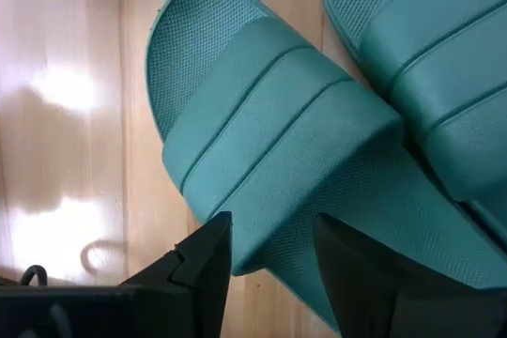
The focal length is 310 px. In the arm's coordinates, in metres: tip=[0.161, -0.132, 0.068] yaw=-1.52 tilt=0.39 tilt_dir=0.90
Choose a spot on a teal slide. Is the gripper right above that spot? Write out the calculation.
Teal slide: pixel (285, 151)
Spot straight below the gripper: (285, 210)
Error right in the picture ≈ -0.001 m
Error up in the picture ≈ 0.026 m
Picture right, in the arm's axes = (cos(yaw), sin(yaw)) = (cos(-1.52), sin(-1.52)) = (0.051, -0.999)
Picture up, in the arm's axes = (-sin(yaw), cos(yaw)) = (0.999, 0.051)
Move = error right × picture right + error up × picture up = -0.001 × (0.051, -0.999) + 0.026 × (0.999, 0.051) = (0.026, 0.002) m
Target = tip + move = (0.161, -0.132) + (0.026, 0.002) = (0.187, -0.130) m
Length of the move = √(0.026² + 0.002²) = 0.026 m
Lined up (within 0.02 m)? 0.026 ≥ 0.02, so no
